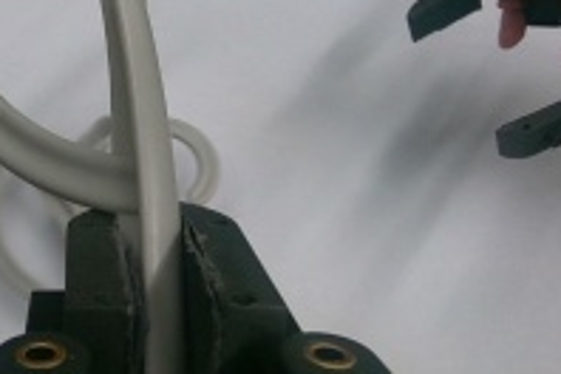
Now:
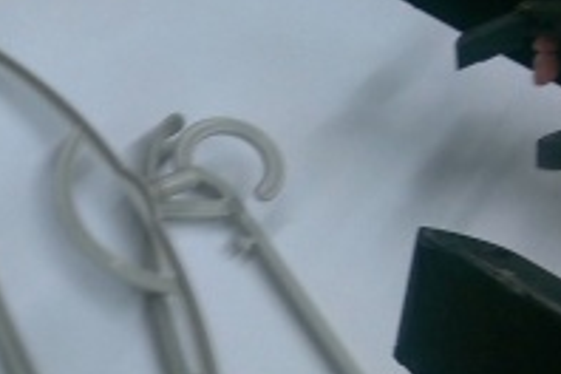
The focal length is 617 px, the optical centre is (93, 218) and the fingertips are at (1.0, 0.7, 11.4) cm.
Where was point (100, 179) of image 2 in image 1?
[29, 198]
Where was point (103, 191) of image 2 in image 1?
[32, 211]
